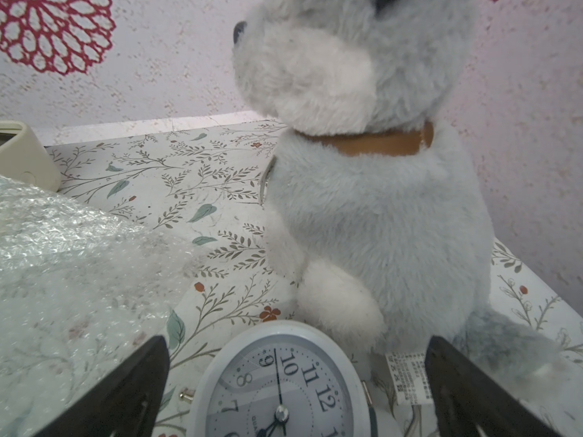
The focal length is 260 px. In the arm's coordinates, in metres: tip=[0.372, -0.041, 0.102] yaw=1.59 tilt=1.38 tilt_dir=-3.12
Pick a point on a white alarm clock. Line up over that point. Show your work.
White alarm clock: at (279, 392)
Spot straight below the gripper: (300, 408)
Gap right in the image ≈ -0.011 m
Gap up in the image ≈ 0.005 m
Image right, in the arm's axes = (cos(yaw), sin(yaw)) = (cos(1.59), sin(1.59)) = (-0.019, 1.000)
Image up, in the arm's axes = (-sin(yaw), cos(yaw)) = (-1.000, -0.019)
Move = gap right × image right + gap up × image up = -0.011 × (-0.019, 1.000) + 0.005 × (-1.000, -0.019) = (-0.005, -0.011) m
Goal = tip + move = (0.372, -0.041) + (-0.005, -0.011) = (0.367, -0.052) m
Length of the move = √((-0.005)² + (-0.011)²) = 0.012 m
Lined up already (within 0.02 m)? 0.012 < 0.02, so yes
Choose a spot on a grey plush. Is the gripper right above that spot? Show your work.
Grey plush: at (373, 216)
Spot straight below the gripper: (300, 408)
Gap right in the image ≈ 0.036 m
Gap up in the image ≈ 0.054 m
Image right, in the arm's axes = (cos(yaw), sin(yaw)) = (cos(1.59), sin(1.59)) = (-0.019, 1.000)
Image up, in the arm's axes = (-sin(yaw), cos(yaw)) = (-1.000, -0.019)
Move = gap right × image right + gap up × image up = 0.036 × (-0.019, 1.000) + 0.054 × (-1.000, -0.019) = (-0.055, 0.035) m
Goal = tip + move = (0.372, -0.041) + (-0.055, 0.035) = (0.317, -0.006) m
Length of the move = √((-0.055)² + 0.035²) = 0.065 m
Lined up (within 0.02 m)? 0.065 ≥ 0.02, so no
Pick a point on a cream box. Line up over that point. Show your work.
Cream box: at (17, 151)
Spot straight below the gripper: (300, 408)
Gap right in the image ≈ -0.271 m
Gap up in the image ≈ 0.179 m
Image right, in the arm's axes = (cos(yaw), sin(yaw)) = (cos(1.59), sin(1.59)) = (-0.019, 1.000)
Image up, in the arm's axes = (-sin(yaw), cos(yaw)) = (-1.000, -0.019)
Move = gap right × image right + gap up × image up = -0.271 × (-0.019, 1.000) + 0.179 × (-1.000, -0.019) = (-0.174, -0.274) m
Goal = tip + move = (0.372, -0.041) + (-0.174, -0.274) = (0.198, -0.315) m
Length of the move = √((-0.174)² + (-0.274)²) = 0.325 m
Lined up already (within 0.02 m)? 0.325 ≥ 0.02, so no
